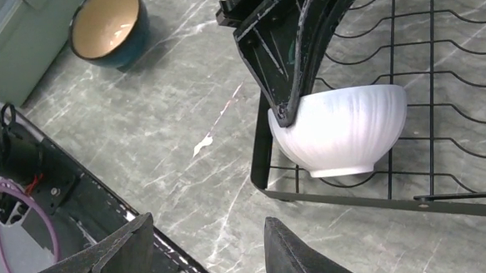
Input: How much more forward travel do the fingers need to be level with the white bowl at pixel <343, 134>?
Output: 12.0cm in the pointing direction.
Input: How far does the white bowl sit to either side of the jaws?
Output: It's 9.8cm right.
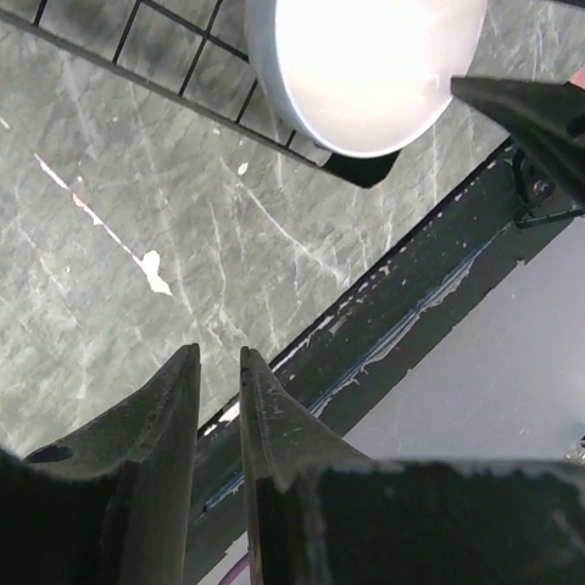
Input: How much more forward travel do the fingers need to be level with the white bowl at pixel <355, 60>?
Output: 15.4cm in the pointing direction.
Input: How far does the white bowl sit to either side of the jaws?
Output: It's 5.6cm right.
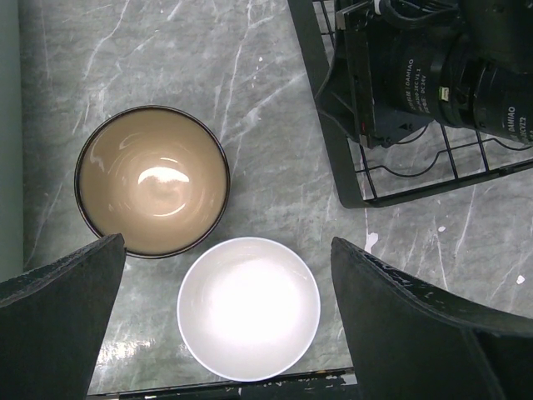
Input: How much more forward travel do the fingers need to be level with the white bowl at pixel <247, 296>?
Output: 7.0cm in the pointing direction.
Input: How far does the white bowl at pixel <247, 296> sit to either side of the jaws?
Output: It's 1.2cm right.
